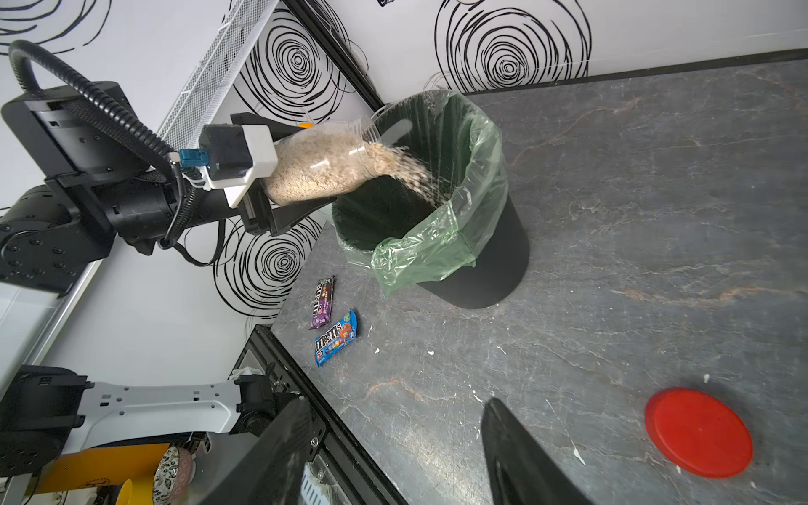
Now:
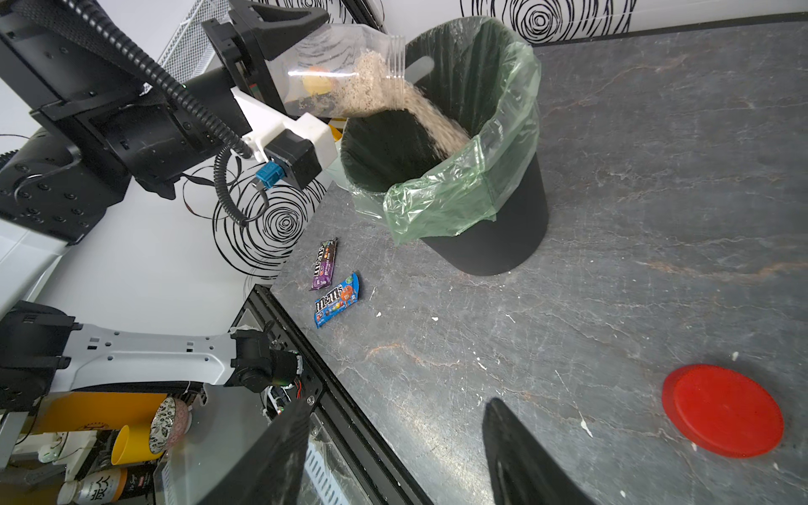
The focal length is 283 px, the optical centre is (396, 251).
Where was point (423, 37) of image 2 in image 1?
[400, 105]
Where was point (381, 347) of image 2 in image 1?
[380, 384]
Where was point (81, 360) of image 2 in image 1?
[95, 417]
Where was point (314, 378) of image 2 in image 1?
[317, 419]
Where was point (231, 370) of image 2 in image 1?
[237, 415]
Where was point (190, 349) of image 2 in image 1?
[196, 397]
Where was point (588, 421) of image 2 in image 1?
[580, 449]
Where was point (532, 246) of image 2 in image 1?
[516, 279]
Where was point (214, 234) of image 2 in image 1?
[215, 279]
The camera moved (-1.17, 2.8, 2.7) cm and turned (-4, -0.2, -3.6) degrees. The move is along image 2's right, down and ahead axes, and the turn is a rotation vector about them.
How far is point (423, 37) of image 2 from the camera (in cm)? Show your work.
In image 1: (400, 105)
Lens distortion: small, but non-square pixels can throw off triangulation
Depth ≈ 31.6 cm
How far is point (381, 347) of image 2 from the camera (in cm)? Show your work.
In image 1: (380, 384)
Lens distortion: small, but non-square pixels can throw off triangulation
Depth ≈ 49.7 cm
